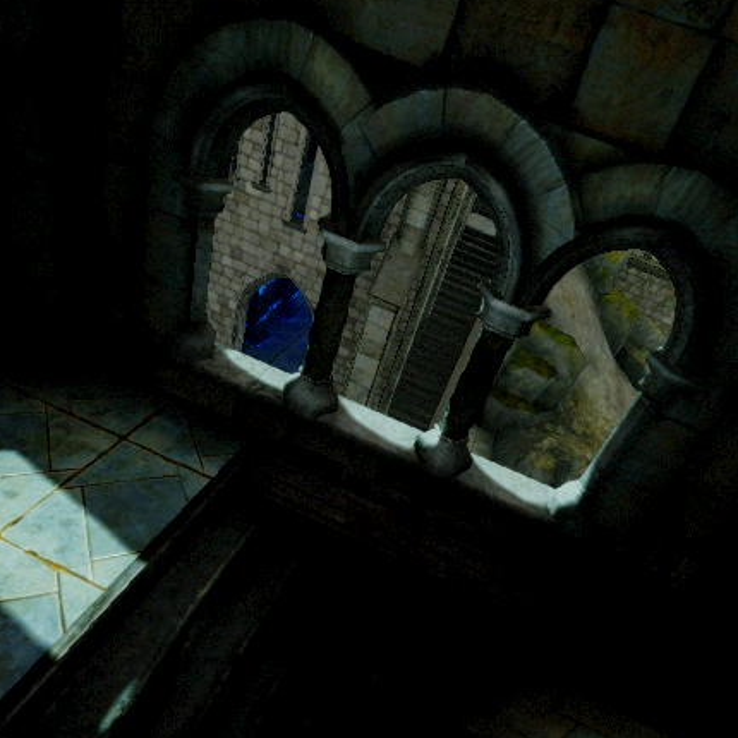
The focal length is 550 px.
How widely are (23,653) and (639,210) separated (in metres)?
3.34

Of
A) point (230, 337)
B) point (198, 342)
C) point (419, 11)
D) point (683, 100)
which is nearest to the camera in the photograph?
point (683, 100)

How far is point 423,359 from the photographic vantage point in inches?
773

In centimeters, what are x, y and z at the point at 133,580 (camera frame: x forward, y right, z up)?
(272, -120, -108)

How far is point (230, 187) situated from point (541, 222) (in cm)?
175

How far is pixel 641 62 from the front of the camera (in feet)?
7.76

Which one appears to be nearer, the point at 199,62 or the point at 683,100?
the point at 683,100

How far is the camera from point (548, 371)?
21385mm

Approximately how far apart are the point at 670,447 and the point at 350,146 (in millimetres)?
2301

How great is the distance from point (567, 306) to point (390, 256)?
1117cm

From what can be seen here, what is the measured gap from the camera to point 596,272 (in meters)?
25.2

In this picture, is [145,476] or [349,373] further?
[349,373]

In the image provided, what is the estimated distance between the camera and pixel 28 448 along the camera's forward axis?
128 inches

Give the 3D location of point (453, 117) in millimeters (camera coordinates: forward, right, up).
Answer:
(2645, 394, 1133)

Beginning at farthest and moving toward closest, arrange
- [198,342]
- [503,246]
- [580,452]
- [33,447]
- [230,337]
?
[580,452] > [230,337] > [198,342] > [33,447] > [503,246]

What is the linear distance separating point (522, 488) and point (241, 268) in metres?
15.2

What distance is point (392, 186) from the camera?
291cm

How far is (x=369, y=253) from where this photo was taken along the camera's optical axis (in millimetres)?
3154

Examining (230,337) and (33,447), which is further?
(230,337)

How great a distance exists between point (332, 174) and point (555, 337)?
20.2m

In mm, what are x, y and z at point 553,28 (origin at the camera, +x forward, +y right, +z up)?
(2420, 768, 1391)

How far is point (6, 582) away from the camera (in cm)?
253

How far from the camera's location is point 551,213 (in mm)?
2667
